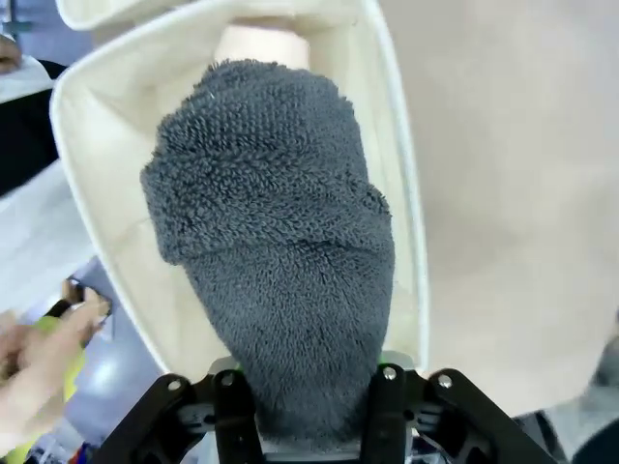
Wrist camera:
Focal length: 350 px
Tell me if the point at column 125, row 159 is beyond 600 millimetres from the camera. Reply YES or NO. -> NO
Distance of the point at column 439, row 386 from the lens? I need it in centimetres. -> 9.5 centimetres
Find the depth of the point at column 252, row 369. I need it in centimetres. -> 9.8 centimetres
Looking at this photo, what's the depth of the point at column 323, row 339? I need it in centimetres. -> 9.6 centimetres
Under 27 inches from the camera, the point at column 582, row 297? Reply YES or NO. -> YES
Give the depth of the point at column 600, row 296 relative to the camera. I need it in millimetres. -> 343 millimetres
